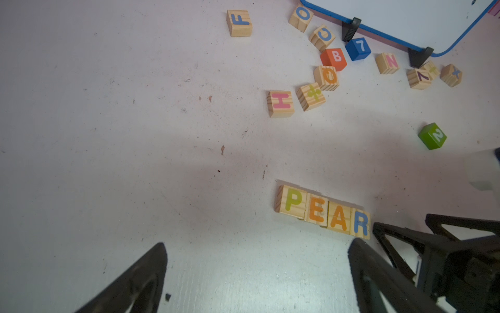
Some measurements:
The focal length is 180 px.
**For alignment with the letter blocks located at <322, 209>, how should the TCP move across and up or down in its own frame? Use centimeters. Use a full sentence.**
To center the letter blocks located at <322, 209> on the tool axis, the gripper moves 8.3cm to the right and 5.7cm down.

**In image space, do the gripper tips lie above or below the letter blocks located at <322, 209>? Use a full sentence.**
The gripper tips appear below the letter blocks located at <322, 209> in the picture.

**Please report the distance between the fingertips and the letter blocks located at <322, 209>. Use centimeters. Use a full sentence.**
Measured from the fingertips, the letter blocks located at <322, 209> is 13.5cm away.

